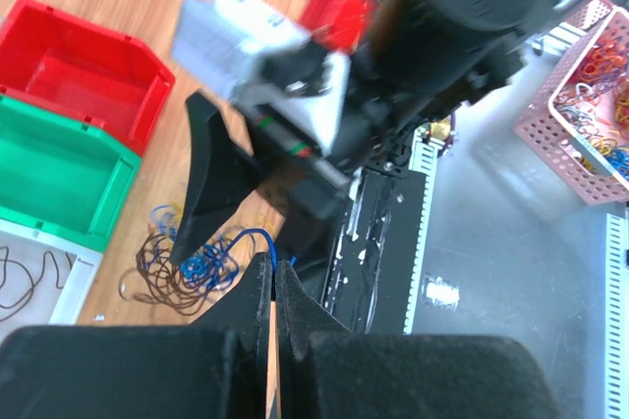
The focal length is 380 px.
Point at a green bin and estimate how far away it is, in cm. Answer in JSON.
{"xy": [16, 163], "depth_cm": 45.3}
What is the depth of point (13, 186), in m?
0.45
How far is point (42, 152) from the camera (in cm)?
46.3
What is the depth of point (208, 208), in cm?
24.1
